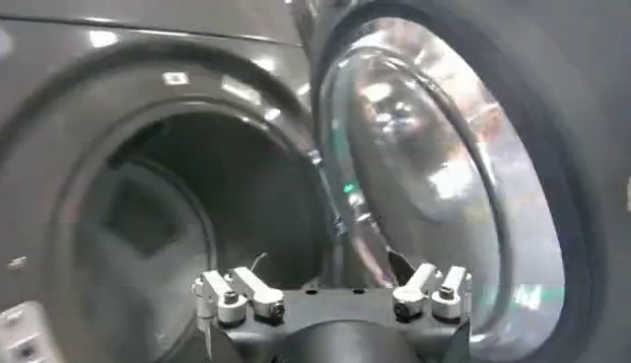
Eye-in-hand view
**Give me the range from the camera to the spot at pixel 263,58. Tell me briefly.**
Looks like 0.611 m.

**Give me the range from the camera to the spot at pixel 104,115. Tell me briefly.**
Looks like 0.362 m.

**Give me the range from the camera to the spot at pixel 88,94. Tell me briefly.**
Looks like 0.356 m.

